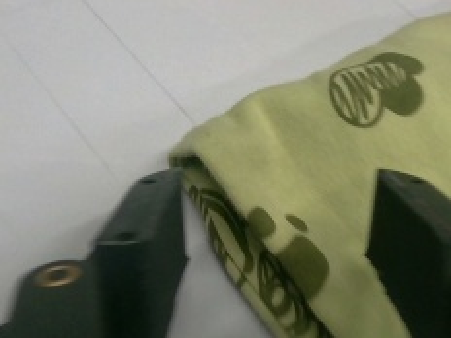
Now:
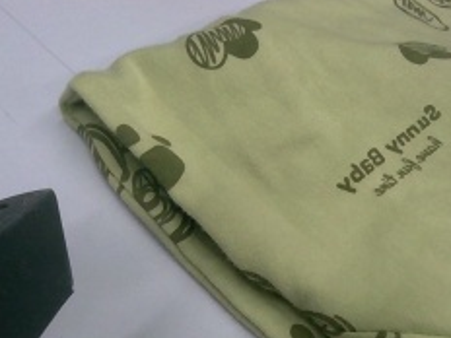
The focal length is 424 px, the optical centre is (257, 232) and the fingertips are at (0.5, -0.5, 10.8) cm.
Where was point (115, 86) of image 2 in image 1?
[241, 144]
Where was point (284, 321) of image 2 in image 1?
out of view
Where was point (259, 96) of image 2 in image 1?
[421, 168]
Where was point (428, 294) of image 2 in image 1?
out of view
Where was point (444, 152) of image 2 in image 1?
out of view
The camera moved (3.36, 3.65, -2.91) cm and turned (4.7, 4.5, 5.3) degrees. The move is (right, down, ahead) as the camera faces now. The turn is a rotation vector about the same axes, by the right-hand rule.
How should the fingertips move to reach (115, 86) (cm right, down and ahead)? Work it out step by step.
In image 1: (241, 144)
Lens distortion: small
With the camera's turn undone = (241, 144) rotated by (-4.7, -4.5, -5.3) degrees = (202, 183)
Disparity in y = 183 - 86 = 97 px
Pixels from centre = 183 - 232 = -49 px
Depth = (focal length * move down - pixels from centre * move ahead) / disparity = (424 * 3.65 - (-49) * (-2.91)) / 97 = (1547.6 - 142.59) / 97 = 1405.01 / 97 = 14.5 cm
Right of the camera = (x - centre x) * depth / focal length = (115 - 257) * 14.5 / 424 = -4.9 cm
Down from the camera = (y - centre y) * depth / focal length = (86 - 232) * 14.5 / 424 = -5.0 cm
From the fingertips = (right, down, depth) - fingertips = (-4.9, -5.0, 14.5) - (0.5, -0.5, 10.8) = (-5.4, -4.5, 3.7) cm
Would closing now pinch that exact spot? no
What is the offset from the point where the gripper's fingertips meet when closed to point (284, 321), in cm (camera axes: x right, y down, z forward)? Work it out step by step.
In image 1: out of view, so can't triangulate
Estimated depth ~ 12.4 cm
Right of the camera = (x - centre x) * depth / focal length = (284 - 257) * 12.4 / 424 = 0.8 cm
Down from the camera = (y - centre y) * depth / focal length = (321 - 232) * 12.4 / 424 = 2.6 cm
From the fingertips = (right, down, depth) - fingertips = (0.8, 2.6, 12.4) - (0.5, -0.5, 10.8) = (0.3, 3.1, 1.6) cm
Would closing now pinch that exact spot? no
